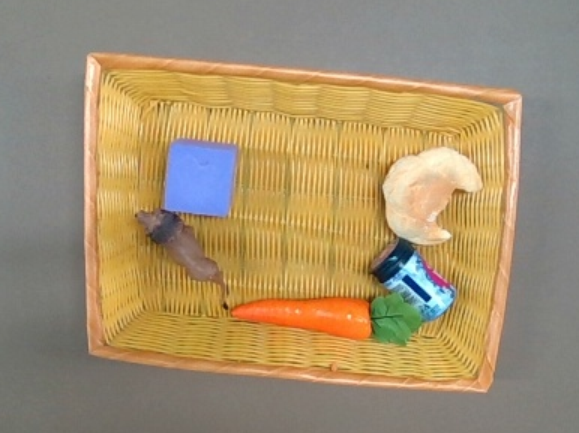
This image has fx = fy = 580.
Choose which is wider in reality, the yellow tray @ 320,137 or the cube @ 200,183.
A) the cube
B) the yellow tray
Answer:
B) the yellow tray
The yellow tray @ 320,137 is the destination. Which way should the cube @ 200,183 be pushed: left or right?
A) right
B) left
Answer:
A) right
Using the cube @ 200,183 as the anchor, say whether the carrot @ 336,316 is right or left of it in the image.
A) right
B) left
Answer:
A) right
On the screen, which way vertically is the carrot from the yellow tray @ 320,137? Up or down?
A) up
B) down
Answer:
B) down
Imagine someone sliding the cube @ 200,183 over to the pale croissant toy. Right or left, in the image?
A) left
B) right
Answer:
B) right
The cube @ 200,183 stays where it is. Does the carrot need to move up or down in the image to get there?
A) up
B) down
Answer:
A) up
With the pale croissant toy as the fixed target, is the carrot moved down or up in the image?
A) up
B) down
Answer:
A) up
